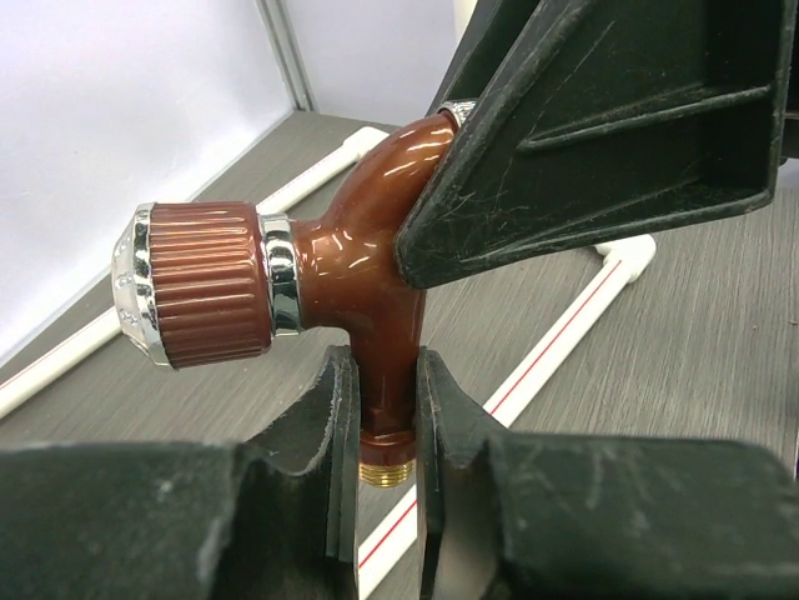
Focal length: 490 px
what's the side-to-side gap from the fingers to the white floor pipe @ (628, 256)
Right: 8 in.
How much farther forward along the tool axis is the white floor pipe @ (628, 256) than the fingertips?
9 in.
